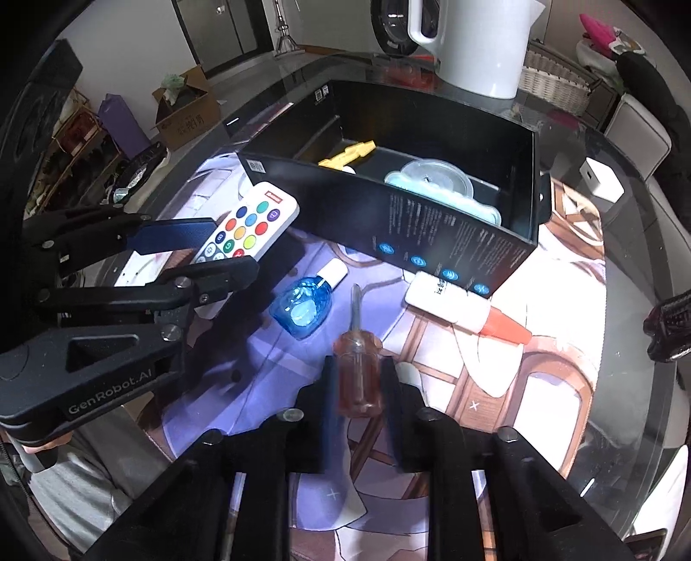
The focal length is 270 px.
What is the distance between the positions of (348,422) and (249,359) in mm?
75

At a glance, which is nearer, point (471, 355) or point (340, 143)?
point (471, 355)

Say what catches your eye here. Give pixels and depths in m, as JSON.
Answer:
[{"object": "white tube", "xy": [449, 297], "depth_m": 0.147}, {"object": "screwdriver", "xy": [358, 367], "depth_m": 0.108}, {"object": "glossy blue bottle", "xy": [302, 309], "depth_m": 0.155}]

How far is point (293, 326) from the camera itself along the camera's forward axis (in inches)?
6.04

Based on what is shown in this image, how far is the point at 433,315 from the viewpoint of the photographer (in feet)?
0.54

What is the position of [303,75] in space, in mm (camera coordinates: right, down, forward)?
(-100, -414, 351)

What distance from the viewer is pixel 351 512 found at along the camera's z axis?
122mm

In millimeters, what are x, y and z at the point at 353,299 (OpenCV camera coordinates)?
(-2, 0, 171)

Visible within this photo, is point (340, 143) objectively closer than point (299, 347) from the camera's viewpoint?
No

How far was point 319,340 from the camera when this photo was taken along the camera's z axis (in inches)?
6.42

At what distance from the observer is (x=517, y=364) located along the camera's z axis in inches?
5.80

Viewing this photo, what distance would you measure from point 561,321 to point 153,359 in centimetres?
23.2

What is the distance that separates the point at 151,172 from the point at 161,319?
774 millimetres

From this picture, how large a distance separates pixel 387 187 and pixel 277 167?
0.220 ft

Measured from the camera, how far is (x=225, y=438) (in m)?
0.07

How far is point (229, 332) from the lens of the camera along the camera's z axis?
16.9 cm

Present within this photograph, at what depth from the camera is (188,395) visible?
15.3cm

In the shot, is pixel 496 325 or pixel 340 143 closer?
pixel 496 325
